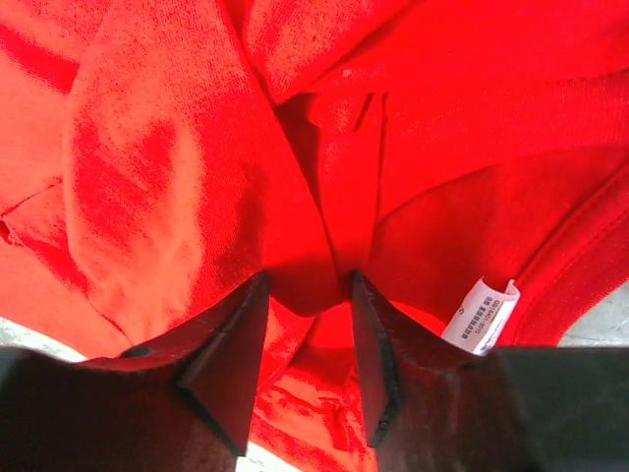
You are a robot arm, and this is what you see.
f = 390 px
Q: How far into the scene is pixel (611, 432), counting from the camera? Use inches.
A: 1.2 inches
Q: How far into the scene is pixel (553, 64), counting from the camera? Use inches.
A: 3.5 inches
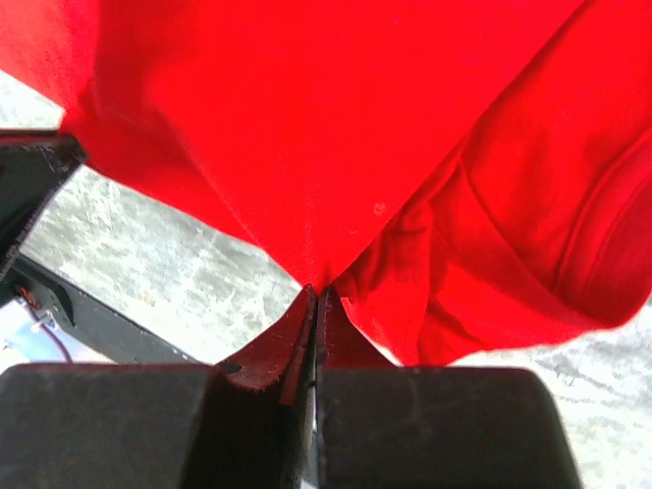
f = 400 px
Q: How far into the scene is pixel (281, 175), counting from the camera? Use inches.
A: 5.7 inches
Q: How far into the scene is pixel (406, 113), counting from the camera? Use inches.
A: 4.8 inches
